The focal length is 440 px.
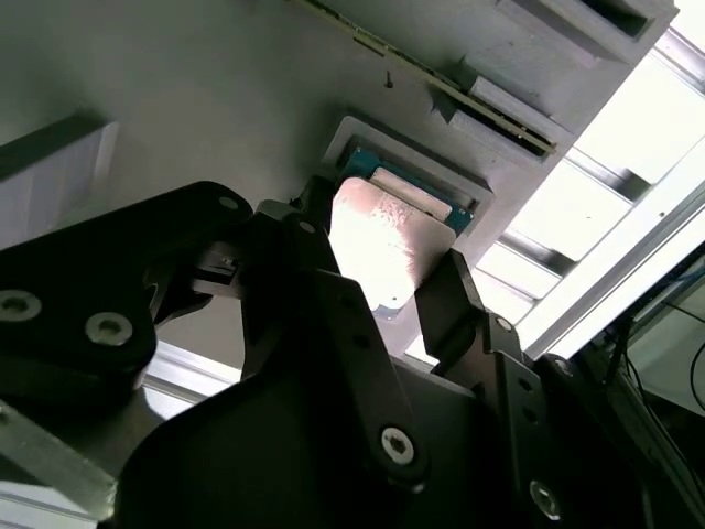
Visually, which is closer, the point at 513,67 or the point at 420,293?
the point at 513,67

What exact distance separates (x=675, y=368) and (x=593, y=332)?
126.9 centimetres

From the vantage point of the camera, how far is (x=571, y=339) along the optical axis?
8.04 inches

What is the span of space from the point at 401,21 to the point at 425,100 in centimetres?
2.5

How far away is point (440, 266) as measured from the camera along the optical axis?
0.152m

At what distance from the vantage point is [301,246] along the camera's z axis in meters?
0.106

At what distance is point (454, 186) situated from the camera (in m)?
0.146

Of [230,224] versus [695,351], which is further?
[695,351]

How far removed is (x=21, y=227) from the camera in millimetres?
121

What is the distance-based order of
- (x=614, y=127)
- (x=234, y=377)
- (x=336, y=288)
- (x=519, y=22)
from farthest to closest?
(x=234, y=377), (x=614, y=127), (x=519, y=22), (x=336, y=288)

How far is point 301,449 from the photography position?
0.219ft

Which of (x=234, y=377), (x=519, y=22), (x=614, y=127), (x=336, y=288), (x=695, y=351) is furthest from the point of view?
(x=695, y=351)

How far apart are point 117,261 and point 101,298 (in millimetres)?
10

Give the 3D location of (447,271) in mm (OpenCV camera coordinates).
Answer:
(32, 4, 147)

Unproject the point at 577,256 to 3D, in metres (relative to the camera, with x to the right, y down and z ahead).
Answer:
(0.095, -0.002, 0.181)

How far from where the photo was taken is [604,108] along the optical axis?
148mm

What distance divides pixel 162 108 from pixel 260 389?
113 mm

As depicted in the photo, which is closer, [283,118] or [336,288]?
[336,288]

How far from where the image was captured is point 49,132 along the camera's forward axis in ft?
0.425

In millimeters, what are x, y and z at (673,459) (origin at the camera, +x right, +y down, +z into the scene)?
(686, 421, 918)

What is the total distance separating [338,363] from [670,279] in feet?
3.571

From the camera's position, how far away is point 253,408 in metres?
0.069

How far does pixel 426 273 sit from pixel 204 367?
13.1cm
